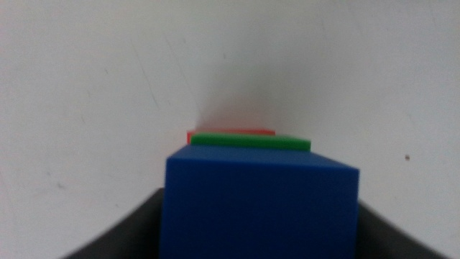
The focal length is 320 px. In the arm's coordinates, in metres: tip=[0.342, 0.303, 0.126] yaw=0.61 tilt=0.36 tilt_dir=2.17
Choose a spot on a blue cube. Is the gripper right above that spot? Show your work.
Blue cube: at (259, 201)
Spot straight below the gripper: (248, 215)
Gap right in the image ~ 0.002 m
Gap up in the image ~ 0.010 m
Image right, in the arm's axes = (cos(yaw), sin(yaw)) = (cos(0.61), sin(0.61)) = (0.820, 0.573)
Image up, in the arm's axes = (-sin(yaw), cos(yaw)) = (-0.573, 0.820)
Move = gap right * image right + gap up * image up = 0.002 * (0.820, 0.573) + 0.010 * (-0.573, 0.820) = (-0.004, 0.009) m
Goal = tip + move = (0.342, 0.303) + (-0.004, 0.009) = (0.338, 0.312) m
Length of the move = sqrt((-0.004)**2 + 0.009**2) = 0.010 m
Lined up (within 0.02 m)? 0.010 < 0.02, so yes
